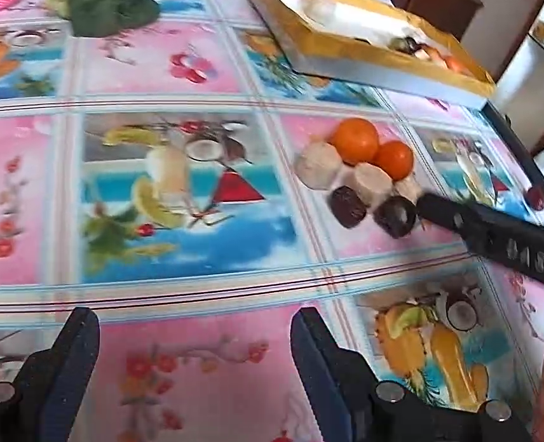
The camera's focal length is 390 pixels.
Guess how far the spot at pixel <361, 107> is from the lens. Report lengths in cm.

34.8 centimeters

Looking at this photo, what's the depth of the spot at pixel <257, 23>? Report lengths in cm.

39.7 centimeters

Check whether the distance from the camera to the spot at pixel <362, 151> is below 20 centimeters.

no

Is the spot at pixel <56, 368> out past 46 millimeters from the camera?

yes

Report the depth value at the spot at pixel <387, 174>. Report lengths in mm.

281 millimeters

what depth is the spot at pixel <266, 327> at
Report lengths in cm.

19.4 centimeters

